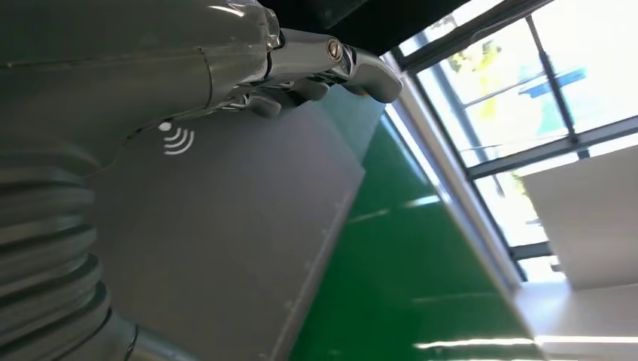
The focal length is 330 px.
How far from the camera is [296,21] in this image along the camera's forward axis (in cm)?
33.5
